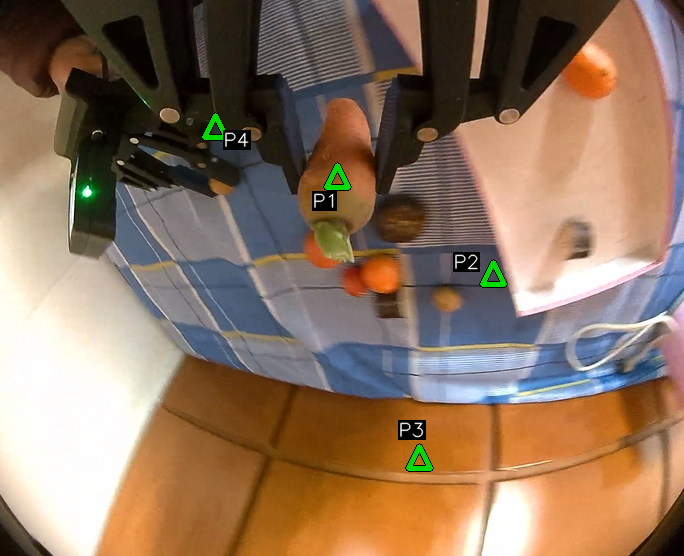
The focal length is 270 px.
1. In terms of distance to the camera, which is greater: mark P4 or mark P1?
Mark P4
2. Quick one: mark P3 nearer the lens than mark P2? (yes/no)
No
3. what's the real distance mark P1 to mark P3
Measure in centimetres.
About 44.3 centimeters
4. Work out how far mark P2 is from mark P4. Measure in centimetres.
About 29.7 centimeters
